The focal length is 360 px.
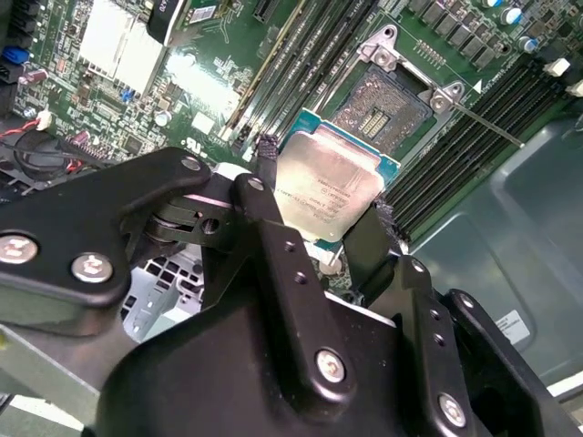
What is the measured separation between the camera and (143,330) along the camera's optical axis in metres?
0.267

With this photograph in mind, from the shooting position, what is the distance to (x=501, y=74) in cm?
21.8

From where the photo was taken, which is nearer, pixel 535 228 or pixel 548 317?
pixel 548 317

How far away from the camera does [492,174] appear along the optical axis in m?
0.252

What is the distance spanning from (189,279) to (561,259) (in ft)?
0.901

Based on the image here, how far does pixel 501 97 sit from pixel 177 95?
0.687 ft

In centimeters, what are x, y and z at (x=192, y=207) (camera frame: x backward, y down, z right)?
(-10.0, -0.3, -2.7)

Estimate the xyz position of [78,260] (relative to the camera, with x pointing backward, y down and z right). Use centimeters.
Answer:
(-6.1, 0.7, -3.6)

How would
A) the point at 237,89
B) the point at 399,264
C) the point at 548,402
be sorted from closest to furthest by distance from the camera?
the point at 548,402 → the point at 399,264 → the point at 237,89

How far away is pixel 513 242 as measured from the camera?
210mm

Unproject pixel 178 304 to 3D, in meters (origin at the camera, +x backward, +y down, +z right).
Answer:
(-0.239, 0.058, -0.073)

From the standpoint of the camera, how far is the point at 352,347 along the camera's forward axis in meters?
0.078

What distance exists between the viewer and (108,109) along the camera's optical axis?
0.827 feet

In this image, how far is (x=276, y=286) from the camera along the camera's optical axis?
0.073 meters

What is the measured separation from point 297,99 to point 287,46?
3.2 cm

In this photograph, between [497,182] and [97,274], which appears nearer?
[97,274]

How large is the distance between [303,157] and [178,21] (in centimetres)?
8.5

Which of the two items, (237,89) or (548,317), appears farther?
(237,89)

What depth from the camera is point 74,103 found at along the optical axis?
251mm

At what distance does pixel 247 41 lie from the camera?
0.724 ft

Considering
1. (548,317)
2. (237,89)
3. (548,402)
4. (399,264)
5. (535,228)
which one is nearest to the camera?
(548,402)

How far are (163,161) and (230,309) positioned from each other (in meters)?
0.049

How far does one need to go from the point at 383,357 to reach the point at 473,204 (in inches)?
8.33
